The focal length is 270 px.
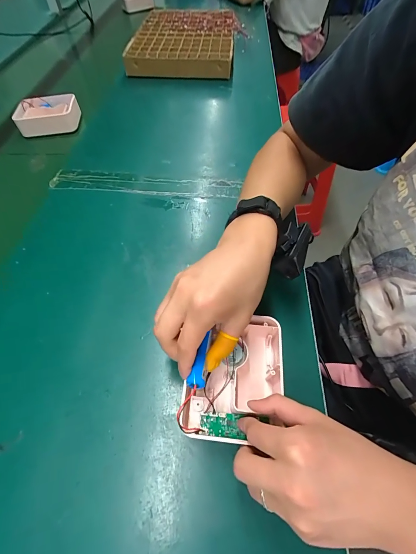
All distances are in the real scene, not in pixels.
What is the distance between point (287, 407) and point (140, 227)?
33.5 centimetres

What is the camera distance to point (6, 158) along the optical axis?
0.550 meters

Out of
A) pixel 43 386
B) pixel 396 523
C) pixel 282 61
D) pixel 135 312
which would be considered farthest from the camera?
pixel 282 61

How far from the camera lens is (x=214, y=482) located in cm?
26.2

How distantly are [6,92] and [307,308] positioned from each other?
53.13 inches

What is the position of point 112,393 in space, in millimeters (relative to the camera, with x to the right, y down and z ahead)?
(-108, 131, 301)

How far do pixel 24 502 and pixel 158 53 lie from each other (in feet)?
2.999

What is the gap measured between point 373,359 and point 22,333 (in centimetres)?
45.8

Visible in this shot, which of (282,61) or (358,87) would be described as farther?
(282,61)

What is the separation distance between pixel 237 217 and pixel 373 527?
27.1cm

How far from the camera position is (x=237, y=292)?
0.781 feet

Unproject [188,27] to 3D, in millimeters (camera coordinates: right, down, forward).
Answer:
(-60, -754, 825)

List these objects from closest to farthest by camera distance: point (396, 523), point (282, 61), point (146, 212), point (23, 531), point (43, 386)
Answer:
point (396, 523) < point (23, 531) < point (43, 386) < point (146, 212) < point (282, 61)

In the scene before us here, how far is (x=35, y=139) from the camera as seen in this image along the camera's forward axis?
23.81 inches

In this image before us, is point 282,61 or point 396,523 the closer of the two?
point 396,523

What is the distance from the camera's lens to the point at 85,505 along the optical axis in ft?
0.811

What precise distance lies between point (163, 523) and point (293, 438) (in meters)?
0.153

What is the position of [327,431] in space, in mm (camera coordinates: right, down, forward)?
(94, 122, 214)

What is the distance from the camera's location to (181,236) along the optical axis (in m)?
0.428

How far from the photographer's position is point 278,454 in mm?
203

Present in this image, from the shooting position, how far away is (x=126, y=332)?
1.115ft

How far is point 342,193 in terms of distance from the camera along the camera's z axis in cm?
127.8

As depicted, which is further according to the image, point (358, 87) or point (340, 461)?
point (358, 87)
